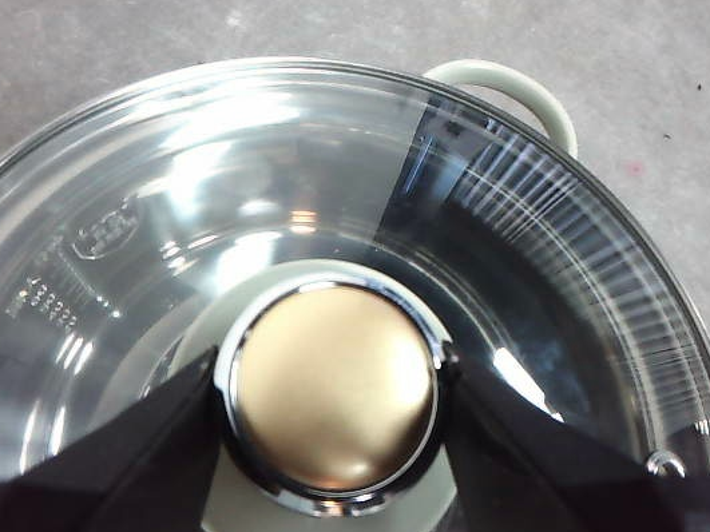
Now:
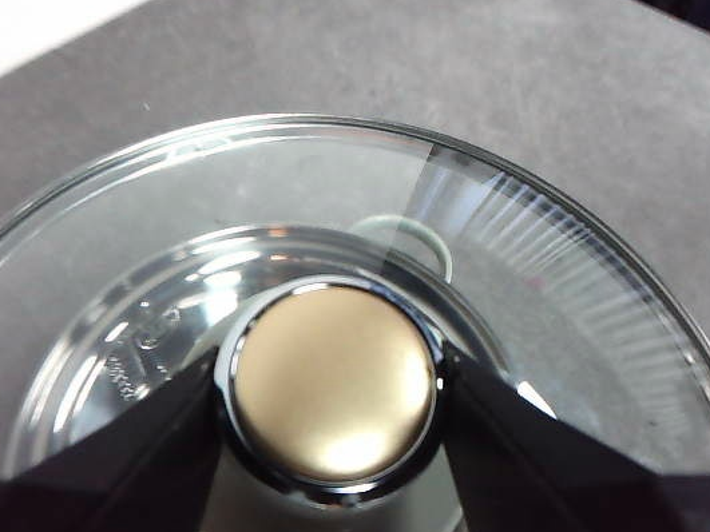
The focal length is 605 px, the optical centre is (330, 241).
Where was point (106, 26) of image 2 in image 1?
out of view
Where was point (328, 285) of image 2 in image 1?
moved
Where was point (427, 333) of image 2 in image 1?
moved
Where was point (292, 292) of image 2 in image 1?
moved
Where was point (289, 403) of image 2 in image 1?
moved
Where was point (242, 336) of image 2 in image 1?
moved
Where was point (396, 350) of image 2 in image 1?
moved
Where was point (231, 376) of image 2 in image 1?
moved
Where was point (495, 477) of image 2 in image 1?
on the gripper
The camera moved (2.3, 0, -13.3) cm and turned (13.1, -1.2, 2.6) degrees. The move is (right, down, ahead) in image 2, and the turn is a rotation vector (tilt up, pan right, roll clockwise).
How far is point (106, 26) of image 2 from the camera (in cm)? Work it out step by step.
In image 1: out of view, so can't triangulate
Estimated depth ≈ 68.1 cm
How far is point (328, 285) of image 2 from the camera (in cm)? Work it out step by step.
In image 1: it moved, so can't triangulate
Estimated depth ≈ 11.9 cm
